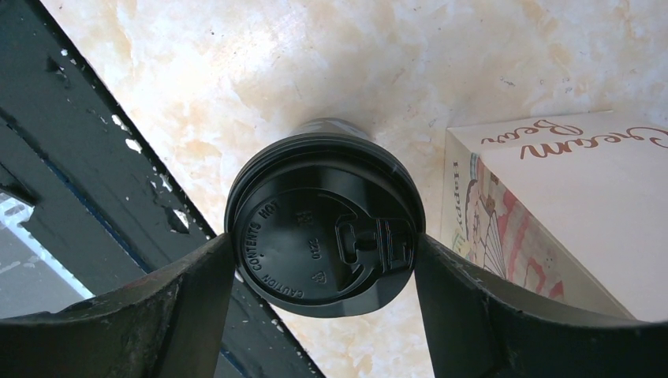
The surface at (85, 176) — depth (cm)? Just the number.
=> 23.6
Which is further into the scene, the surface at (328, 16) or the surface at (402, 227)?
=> surface at (328, 16)
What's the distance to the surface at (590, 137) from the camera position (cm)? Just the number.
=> 18.1
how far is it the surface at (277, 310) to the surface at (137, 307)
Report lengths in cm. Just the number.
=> 24.0
